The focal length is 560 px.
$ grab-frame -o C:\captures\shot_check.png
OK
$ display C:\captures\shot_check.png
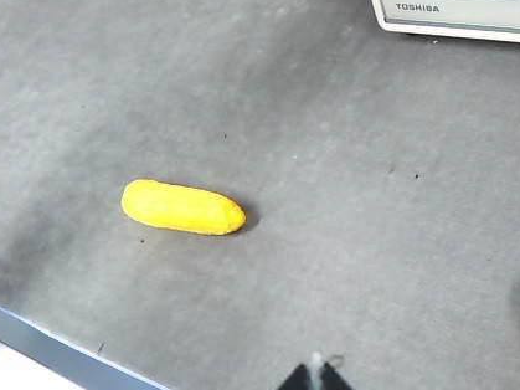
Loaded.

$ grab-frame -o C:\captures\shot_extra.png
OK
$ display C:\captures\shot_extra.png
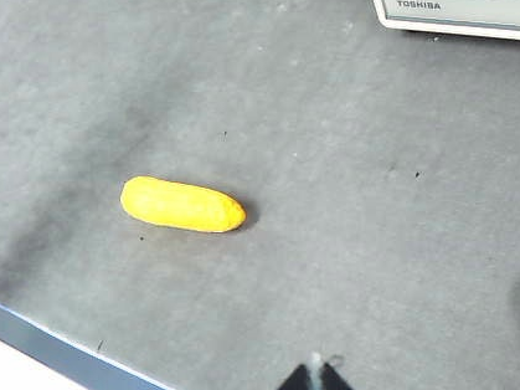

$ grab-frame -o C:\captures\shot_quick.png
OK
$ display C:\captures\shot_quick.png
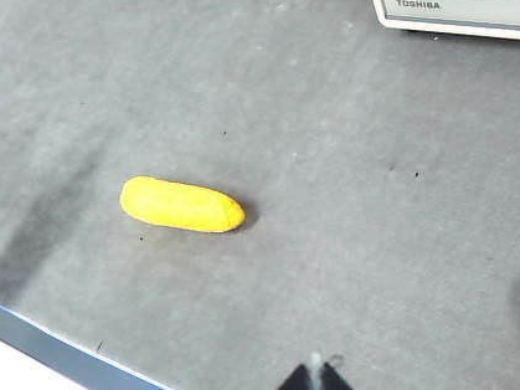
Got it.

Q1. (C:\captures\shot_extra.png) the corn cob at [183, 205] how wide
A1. 43 millimeters.

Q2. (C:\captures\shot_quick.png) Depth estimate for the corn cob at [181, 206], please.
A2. 511 millimeters.

